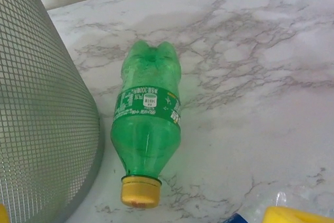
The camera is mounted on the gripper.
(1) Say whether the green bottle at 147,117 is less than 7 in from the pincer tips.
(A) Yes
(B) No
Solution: A
